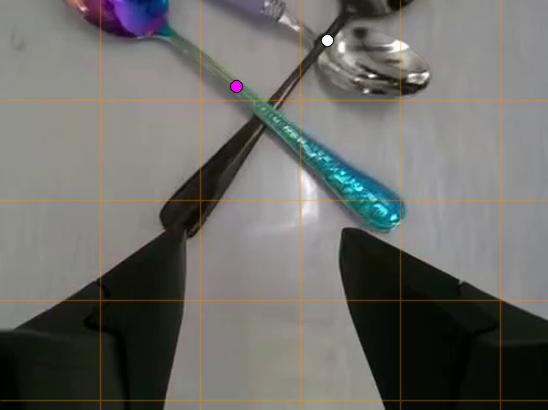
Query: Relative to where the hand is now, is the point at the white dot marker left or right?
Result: right
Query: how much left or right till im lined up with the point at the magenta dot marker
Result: left: 0.006 meters
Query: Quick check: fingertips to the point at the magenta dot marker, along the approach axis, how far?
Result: 0.102 meters
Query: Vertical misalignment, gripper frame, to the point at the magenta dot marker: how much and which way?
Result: up: 0.024 meters
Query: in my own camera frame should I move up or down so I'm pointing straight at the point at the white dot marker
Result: up
